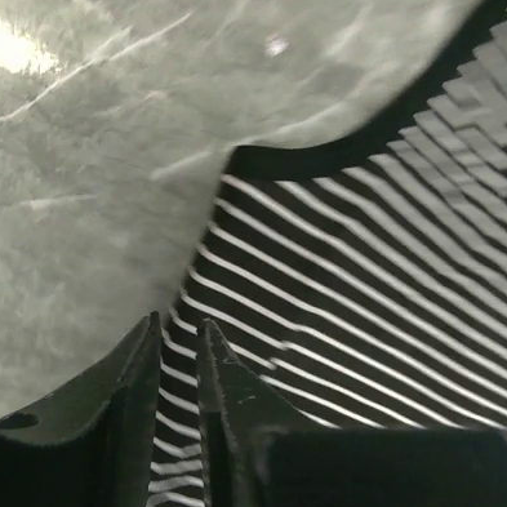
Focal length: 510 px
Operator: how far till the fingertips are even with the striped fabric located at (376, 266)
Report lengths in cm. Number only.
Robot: 6.6
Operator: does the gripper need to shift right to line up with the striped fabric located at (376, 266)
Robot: yes
